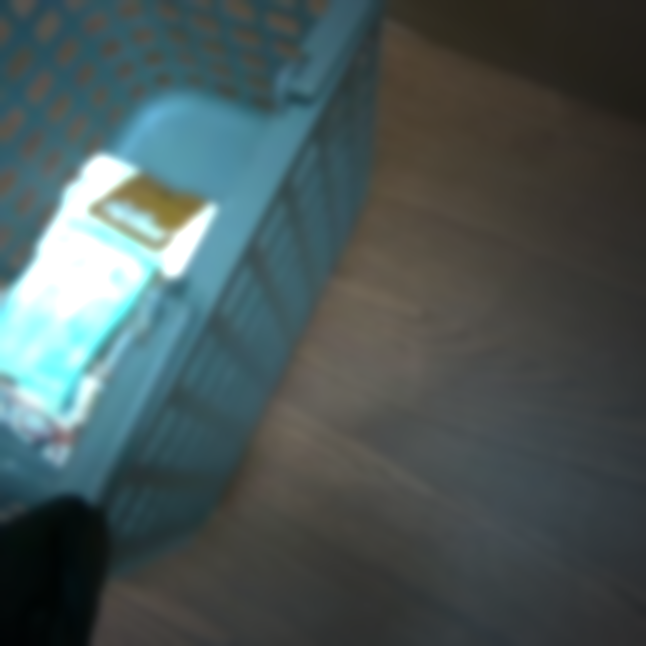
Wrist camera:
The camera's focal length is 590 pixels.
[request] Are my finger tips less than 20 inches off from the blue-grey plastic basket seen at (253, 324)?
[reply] Yep.
